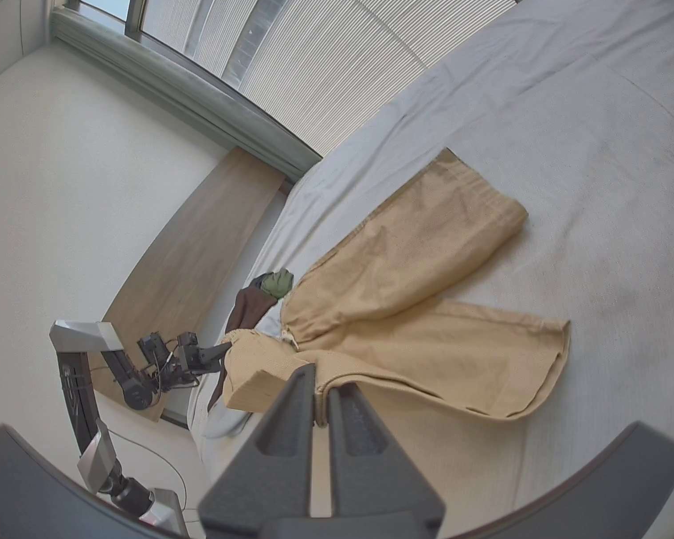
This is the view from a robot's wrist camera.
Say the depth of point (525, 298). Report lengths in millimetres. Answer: About 176 mm.
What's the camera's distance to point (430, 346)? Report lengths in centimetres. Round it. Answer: It's about 23 cm away.
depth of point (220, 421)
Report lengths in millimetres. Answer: That's 423 mm.
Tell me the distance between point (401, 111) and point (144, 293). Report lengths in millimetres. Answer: They're about 1251 mm apart.
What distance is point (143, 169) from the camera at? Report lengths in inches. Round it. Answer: Somewhere near 36 in.
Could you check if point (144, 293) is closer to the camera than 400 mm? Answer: no
